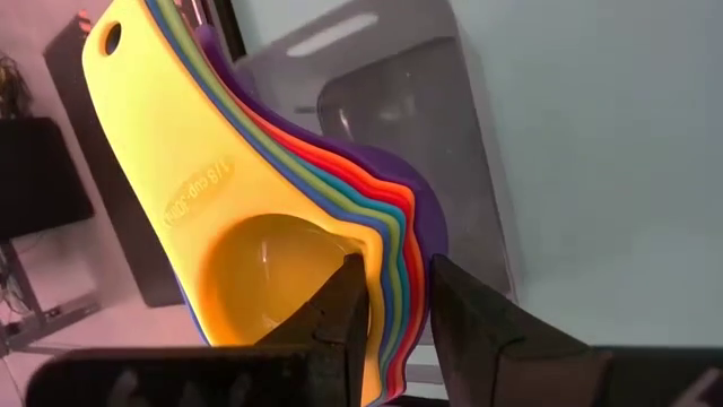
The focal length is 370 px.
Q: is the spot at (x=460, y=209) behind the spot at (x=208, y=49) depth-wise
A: Yes.
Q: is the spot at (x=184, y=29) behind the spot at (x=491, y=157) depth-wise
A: No.
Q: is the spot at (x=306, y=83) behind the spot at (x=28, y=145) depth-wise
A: No.
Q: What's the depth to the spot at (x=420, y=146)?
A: 24.9 centimetres from the camera.
